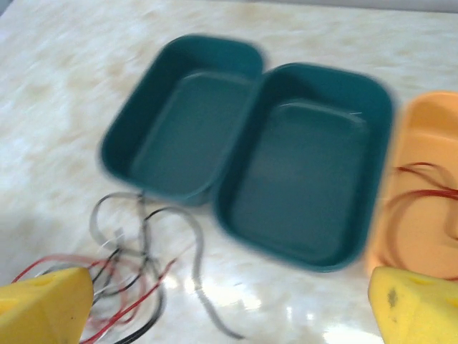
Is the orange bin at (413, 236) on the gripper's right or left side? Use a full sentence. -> To line up with the orange bin at (413, 236), the gripper must shift right.
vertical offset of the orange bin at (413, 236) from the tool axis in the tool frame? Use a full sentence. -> In the tool frame, the vertical correction needed to align with the orange bin at (413, 236) is 12.7 centimeters down.
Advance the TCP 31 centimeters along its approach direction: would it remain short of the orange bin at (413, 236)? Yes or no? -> No.
